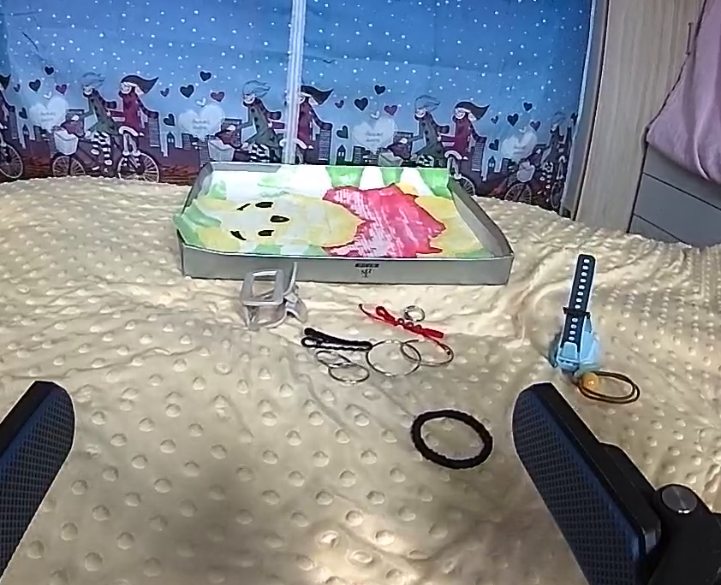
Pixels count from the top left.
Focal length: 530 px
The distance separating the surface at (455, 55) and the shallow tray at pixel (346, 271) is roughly 0.81 metres.
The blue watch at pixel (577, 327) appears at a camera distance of 0.44 metres.
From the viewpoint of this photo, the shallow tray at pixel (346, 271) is 0.52 metres away.
